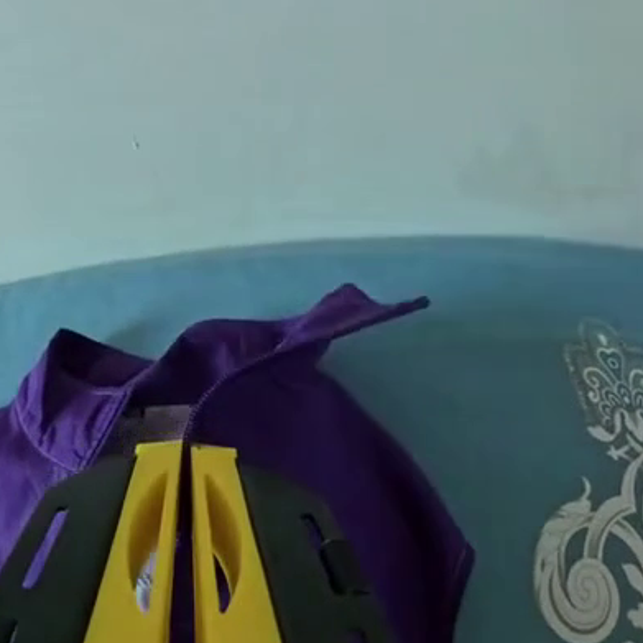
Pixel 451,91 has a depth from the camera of 41.8 centimeters.
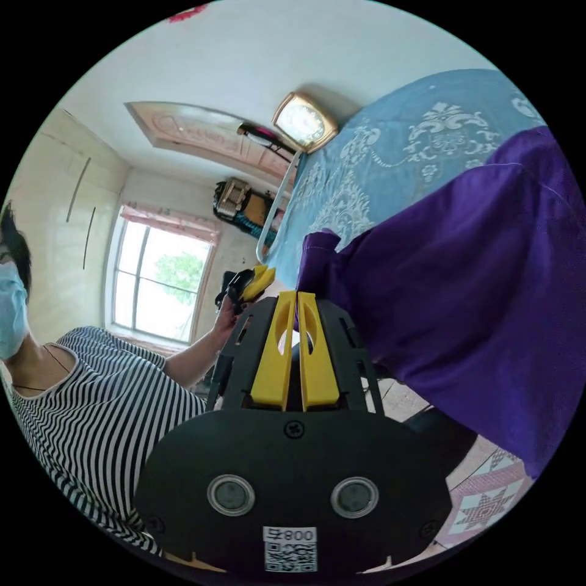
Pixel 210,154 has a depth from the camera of 151.5 centimeters.
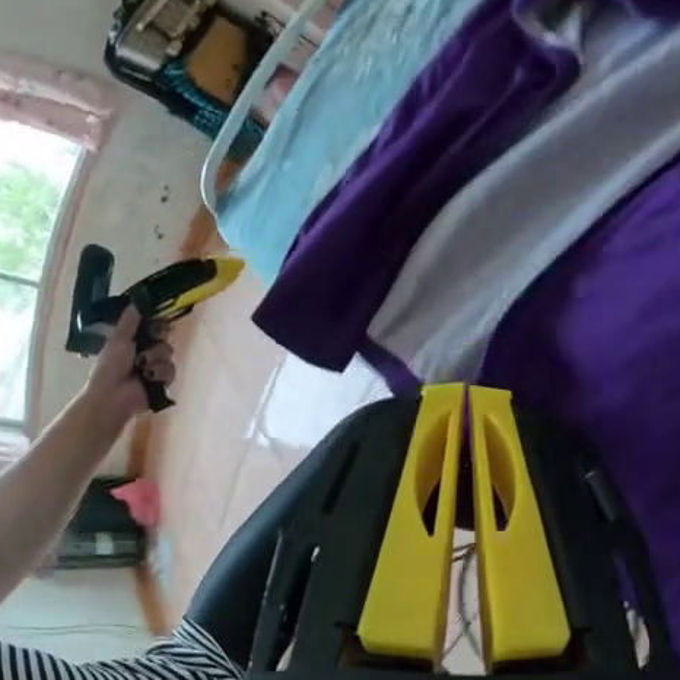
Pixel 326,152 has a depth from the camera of 72.8 centimeters.
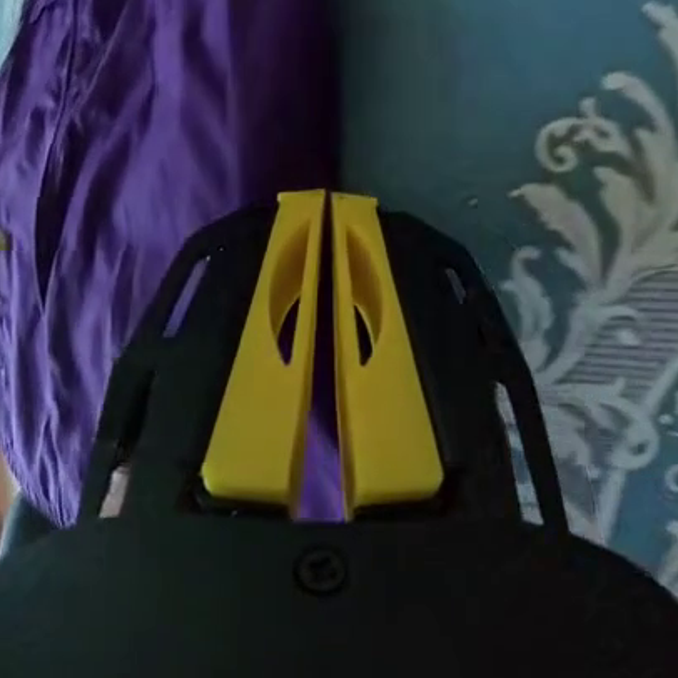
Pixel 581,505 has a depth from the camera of 15.6 centimeters.
